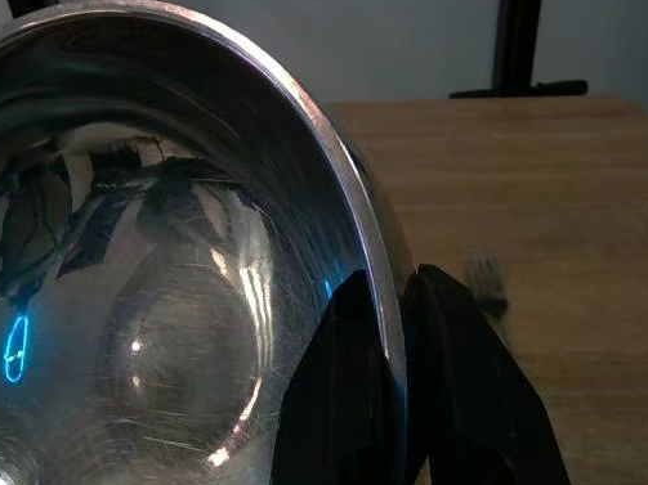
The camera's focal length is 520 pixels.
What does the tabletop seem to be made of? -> wood
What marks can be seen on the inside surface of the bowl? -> fine scratches
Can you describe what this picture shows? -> A black gripper holds the rim of a shiny bowl above a wood-look table, with a fork lying on the table behind it.
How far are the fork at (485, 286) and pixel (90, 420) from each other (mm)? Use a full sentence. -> In the real scene, the fork at (485, 286) and pixel (90, 420) are separated by 246 mm, point to point.
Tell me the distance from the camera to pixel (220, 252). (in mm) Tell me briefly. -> The depth of pixel (220, 252) is 138 mm.
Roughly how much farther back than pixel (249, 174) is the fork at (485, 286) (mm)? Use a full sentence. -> The camera's distance to the fork at (485, 286) is greater than its distance to pixel (249, 174) by 195 mm.
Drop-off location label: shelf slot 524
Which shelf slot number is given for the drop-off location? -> The drop-off location is shelf slot 524.
